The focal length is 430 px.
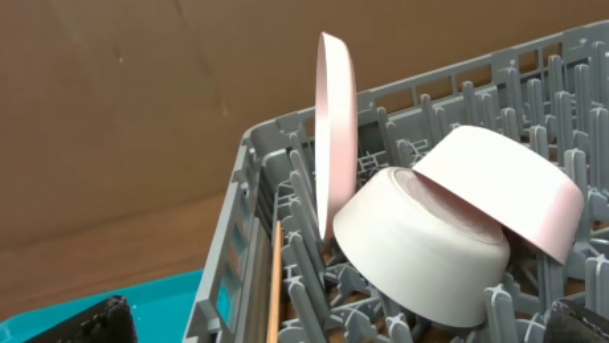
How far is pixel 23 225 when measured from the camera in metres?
0.704

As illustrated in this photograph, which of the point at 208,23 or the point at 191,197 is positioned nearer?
the point at 208,23

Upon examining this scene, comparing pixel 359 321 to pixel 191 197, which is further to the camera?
pixel 191 197

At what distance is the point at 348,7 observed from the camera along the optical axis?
21.41 inches

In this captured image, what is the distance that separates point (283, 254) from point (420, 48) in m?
0.337

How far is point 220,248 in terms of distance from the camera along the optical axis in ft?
1.024

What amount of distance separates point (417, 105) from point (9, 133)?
0.568 meters

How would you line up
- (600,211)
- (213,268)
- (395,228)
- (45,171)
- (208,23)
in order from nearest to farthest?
(395,228)
(213,268)
(600,211)
(208,23)
(45,171)

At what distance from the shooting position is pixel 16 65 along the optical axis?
590mm

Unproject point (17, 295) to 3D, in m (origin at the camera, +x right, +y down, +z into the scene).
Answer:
(-0.362, 0.158, 0.573)

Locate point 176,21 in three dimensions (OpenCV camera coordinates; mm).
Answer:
(-162, -192, 559)

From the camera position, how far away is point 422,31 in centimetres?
55.4

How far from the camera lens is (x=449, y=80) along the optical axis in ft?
1.754

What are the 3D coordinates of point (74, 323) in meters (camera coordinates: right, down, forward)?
(-0.041, 0.027, 0.081)

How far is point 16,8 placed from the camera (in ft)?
1.831

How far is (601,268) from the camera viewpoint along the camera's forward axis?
0.199 metres

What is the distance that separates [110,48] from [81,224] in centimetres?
28.8

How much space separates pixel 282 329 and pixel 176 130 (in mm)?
374

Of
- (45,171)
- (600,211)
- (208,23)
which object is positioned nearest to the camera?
(600,211)

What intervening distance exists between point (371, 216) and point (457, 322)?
7.8 centimetres

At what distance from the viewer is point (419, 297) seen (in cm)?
23.6

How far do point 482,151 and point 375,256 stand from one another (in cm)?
9.7

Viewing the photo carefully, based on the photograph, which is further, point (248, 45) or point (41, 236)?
point (41, 236)
